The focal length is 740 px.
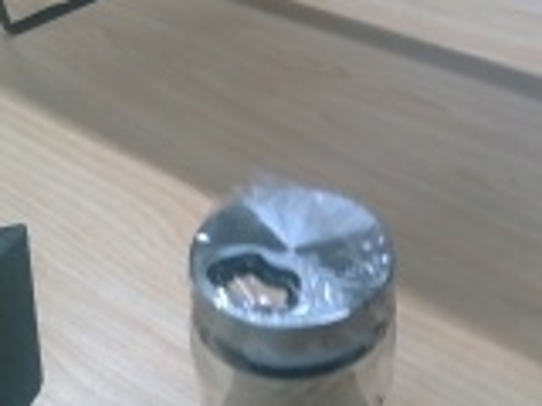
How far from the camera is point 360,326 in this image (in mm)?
215

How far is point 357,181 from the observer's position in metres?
0.451

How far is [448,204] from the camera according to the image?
1.420 feet

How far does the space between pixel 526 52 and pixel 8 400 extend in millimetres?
559

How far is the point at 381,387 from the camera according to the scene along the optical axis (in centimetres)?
24.1

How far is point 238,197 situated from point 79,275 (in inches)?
7.11

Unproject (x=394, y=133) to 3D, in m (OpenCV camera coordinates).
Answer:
(0.083, -0.047, 0.495)

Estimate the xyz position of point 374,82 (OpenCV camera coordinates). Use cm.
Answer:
(7.7, -8.9, 54.8)

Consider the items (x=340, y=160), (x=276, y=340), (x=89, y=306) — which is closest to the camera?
(x=276, y=340)

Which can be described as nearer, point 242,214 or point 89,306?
point 242,214

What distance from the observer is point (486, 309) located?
0.367m

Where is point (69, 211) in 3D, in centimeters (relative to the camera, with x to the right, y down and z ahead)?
(-12.0, 0.5, 44.2)

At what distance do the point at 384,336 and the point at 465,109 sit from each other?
323mm

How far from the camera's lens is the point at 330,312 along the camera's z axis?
21.0 centimetres

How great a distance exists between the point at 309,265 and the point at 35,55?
1.490ft

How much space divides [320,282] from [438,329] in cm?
16.0

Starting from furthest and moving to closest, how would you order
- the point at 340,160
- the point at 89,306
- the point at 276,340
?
the point at 340,160 > the point at 89,306 > the point at 276,340

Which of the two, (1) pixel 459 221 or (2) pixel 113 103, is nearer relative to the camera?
(1) pixel 459 221

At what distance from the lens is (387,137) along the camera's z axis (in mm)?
490

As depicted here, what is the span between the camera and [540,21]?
2.033ft

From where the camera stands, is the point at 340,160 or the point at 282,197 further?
the point at 340,160

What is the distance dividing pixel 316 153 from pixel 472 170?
0.323ft

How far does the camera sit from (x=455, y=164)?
18.30 inches
